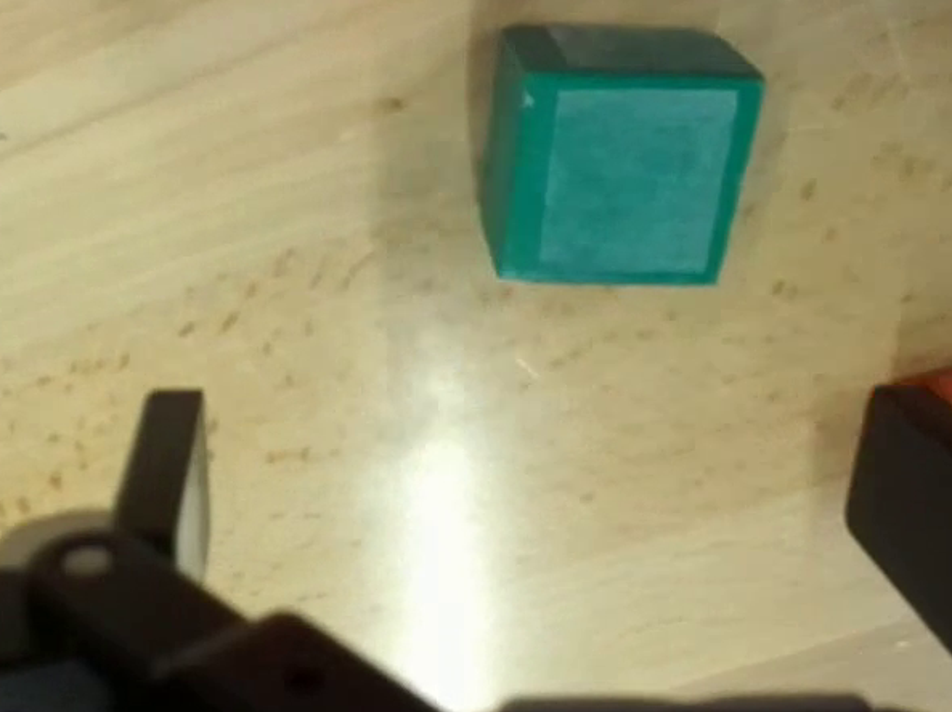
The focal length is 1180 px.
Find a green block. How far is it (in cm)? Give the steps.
Location: (625, 101)
Opposite edges: (615, 283), (627, 30)
Apparent size = sqrt((627 - 615)^2 + (283 - 30)^2) = 253 px
Physical size ≈ 3.7 cm
Distance from the camera = focal length * physical size / apparent size = 1180 * 3.7 / 253 = 17.3 cm
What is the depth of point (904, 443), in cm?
14.8
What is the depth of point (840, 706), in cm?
9.6
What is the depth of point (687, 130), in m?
0.162
